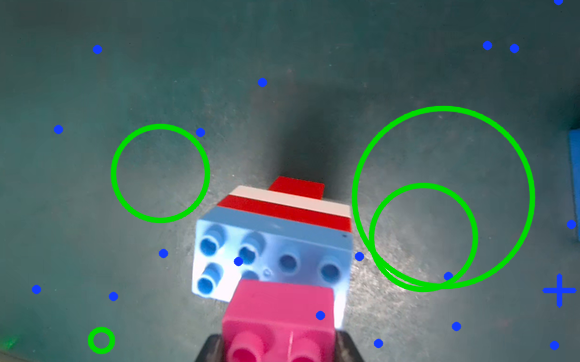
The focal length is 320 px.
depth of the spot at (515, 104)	19.7 centimetres.
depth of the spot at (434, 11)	19.2 centimetres.
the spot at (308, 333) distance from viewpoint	8.2 centimetres.
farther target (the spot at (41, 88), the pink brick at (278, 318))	The spot at (41, 88).
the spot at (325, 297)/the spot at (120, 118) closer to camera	The spot at (325, 297).
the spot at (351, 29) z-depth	19.9 centimetres.
